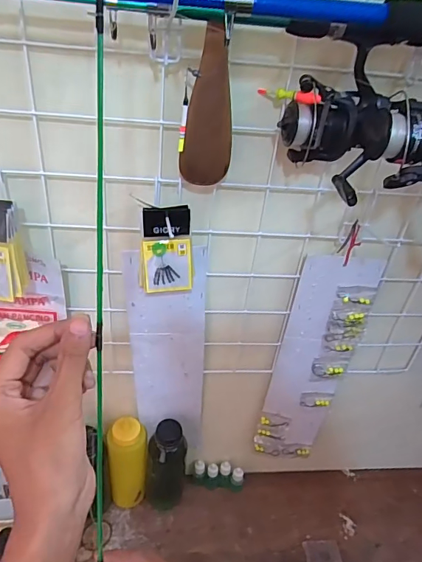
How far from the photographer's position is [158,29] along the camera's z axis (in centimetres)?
37.3

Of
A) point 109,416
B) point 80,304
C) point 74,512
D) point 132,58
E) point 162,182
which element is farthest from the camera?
point 109,416

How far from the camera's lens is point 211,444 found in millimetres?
801

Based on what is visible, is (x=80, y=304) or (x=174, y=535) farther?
(x=174, y=535)

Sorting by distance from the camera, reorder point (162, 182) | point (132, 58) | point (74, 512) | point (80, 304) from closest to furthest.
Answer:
point (74, 512)
point (132, 58)
point (162, 182)
point (80, 304)

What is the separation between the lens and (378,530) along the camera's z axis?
756 millimetres

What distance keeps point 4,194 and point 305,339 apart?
0.41 meters

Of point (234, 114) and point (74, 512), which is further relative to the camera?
point (234, 114)

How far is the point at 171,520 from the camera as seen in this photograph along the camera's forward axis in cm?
74.0

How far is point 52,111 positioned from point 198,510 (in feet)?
2.16

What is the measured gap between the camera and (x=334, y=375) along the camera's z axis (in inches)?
24.81

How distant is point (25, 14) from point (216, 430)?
2.224ft

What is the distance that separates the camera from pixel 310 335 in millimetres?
589

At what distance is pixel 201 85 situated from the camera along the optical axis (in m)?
0.39

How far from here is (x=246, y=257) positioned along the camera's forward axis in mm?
533

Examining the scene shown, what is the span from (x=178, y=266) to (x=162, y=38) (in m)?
0.22

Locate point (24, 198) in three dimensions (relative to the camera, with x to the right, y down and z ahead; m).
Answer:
(-0.202, -0.090, 0.474)

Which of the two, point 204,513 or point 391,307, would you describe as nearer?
point 391,307

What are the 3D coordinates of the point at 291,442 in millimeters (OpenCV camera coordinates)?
(134, 268, 726)

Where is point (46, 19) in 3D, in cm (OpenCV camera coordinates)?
(-13.9, -22.1, 37.0)

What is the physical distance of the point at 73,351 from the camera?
0.978 feet

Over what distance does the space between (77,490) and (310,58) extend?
413 millimetres

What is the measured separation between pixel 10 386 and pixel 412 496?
0.80 m
